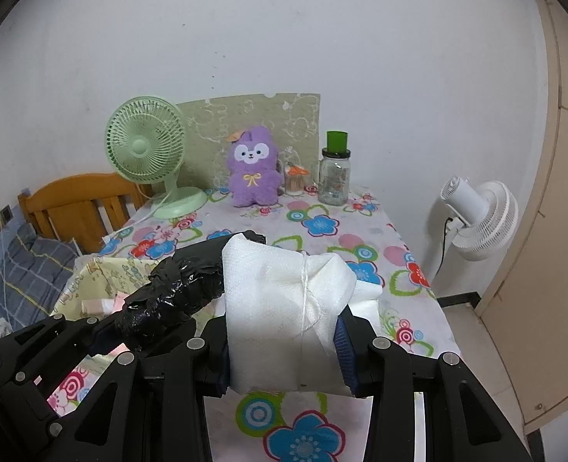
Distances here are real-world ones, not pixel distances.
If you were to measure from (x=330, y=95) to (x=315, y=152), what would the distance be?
17.8cm

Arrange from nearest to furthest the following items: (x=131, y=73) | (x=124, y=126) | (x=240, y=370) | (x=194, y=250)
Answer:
(x=240, y=370), (x=194, y=250), (x=124, y=126), (x=131, y=73)

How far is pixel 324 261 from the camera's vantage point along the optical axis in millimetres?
107

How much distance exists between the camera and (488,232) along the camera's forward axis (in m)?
0.505

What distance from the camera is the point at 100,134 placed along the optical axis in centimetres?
60.5

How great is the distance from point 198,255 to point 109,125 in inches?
20.39

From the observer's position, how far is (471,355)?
820mm

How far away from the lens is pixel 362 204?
0.618 m

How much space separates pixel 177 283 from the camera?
112 mm

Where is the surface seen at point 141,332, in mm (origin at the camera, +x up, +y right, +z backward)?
(-52, -75, -100)

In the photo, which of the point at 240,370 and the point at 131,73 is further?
the point at 131,73

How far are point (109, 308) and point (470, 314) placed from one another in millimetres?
1621

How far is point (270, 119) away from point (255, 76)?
13.8 cm

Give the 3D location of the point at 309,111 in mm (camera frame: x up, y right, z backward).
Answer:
(339, 72, -617)

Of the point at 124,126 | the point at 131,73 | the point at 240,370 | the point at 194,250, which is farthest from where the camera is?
the point at 131,73

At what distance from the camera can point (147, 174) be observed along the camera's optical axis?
48.4cm

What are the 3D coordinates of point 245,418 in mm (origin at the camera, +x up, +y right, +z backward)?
(-205, -44, -200)

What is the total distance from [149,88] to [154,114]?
268mm

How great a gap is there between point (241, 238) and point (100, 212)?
3.220 ft

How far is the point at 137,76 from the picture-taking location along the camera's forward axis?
1.712ft

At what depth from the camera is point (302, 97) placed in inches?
23.44

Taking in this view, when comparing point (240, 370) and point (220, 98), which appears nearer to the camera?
point (240, 370)

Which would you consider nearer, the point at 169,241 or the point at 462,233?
the point at 169,241
